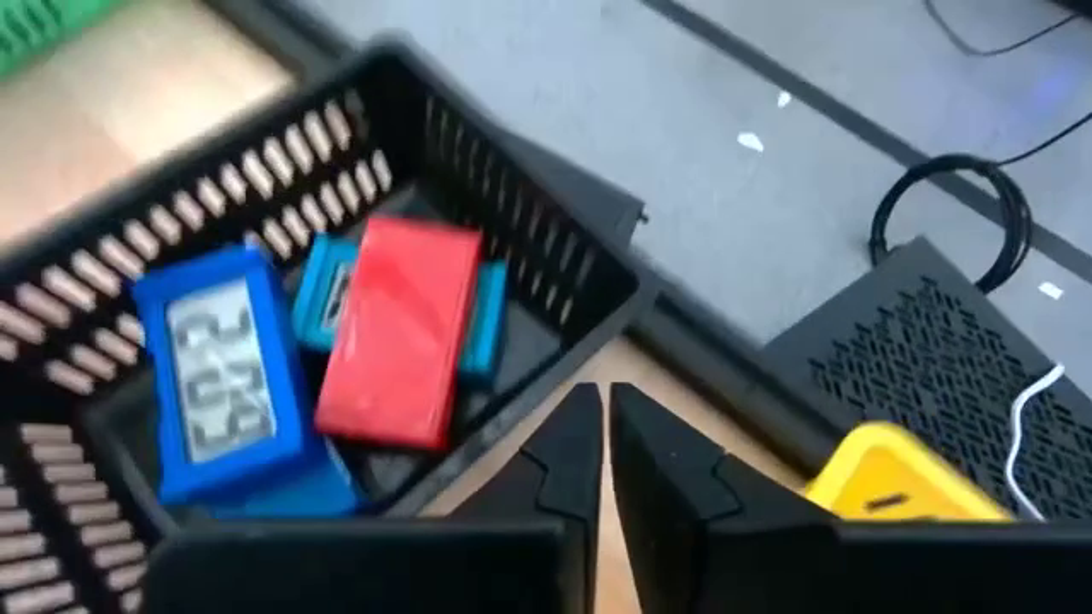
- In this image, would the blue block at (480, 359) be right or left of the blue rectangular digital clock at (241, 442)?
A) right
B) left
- A)
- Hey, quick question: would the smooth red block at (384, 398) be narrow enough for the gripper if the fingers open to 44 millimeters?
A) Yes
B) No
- A)
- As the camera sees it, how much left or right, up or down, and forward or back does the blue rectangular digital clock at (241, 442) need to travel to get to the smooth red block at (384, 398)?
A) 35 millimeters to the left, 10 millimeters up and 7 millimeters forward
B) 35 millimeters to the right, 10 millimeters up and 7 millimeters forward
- B)
